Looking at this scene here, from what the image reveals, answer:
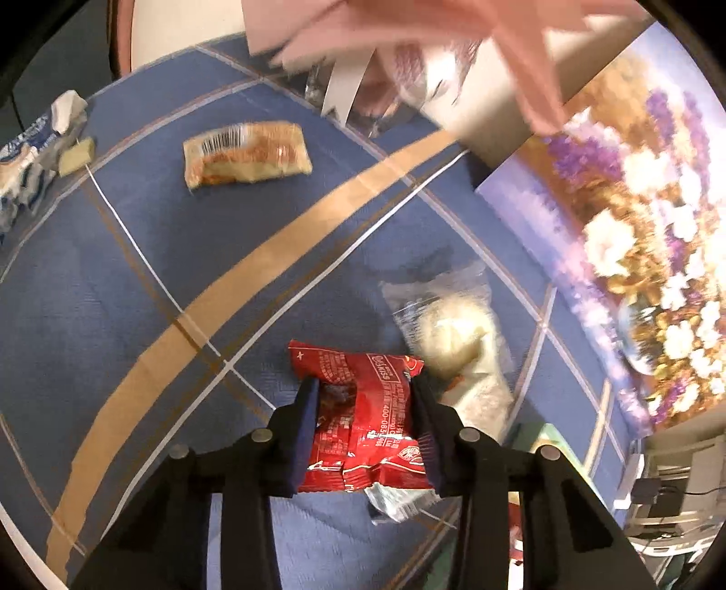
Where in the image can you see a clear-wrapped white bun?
(454,345)

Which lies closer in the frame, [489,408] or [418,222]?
[489,408]

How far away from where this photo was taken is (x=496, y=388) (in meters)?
0.153

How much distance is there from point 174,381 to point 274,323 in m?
0.074

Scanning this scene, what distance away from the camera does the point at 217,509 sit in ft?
0.398

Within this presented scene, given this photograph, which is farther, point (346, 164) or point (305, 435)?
point (346, 164)

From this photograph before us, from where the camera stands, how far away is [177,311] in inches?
5.77

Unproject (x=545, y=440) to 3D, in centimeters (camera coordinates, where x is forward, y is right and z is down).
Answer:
(18.6, 16.1, 11.3)

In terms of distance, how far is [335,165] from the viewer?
22.3cm

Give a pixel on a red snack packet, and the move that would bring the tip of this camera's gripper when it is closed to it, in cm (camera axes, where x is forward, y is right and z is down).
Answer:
(363, 427), offset (-3.6, 0.1, 0.7)

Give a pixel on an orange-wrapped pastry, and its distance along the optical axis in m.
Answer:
(247, 152), 0.165 m

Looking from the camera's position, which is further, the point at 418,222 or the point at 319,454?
the point at 418,222

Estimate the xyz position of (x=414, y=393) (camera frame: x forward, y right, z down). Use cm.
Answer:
(10.4, 2.0, 3.2)

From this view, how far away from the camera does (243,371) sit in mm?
153

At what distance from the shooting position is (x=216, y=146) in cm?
15.2

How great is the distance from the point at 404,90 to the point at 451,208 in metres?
0.135

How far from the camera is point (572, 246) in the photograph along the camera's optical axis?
25.0 cm

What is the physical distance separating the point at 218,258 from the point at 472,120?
34.7 cm

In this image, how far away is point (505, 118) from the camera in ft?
0.848

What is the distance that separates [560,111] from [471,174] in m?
0.178
